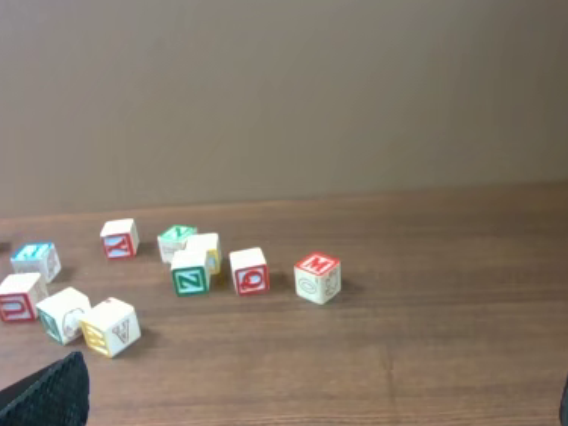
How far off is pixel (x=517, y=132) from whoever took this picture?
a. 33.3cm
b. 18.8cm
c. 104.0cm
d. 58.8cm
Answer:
d.
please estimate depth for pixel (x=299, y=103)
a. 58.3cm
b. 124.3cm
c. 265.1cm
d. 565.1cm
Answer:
a.
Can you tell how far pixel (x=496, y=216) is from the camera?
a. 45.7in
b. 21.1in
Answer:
b.
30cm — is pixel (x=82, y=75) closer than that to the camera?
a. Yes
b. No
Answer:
b.
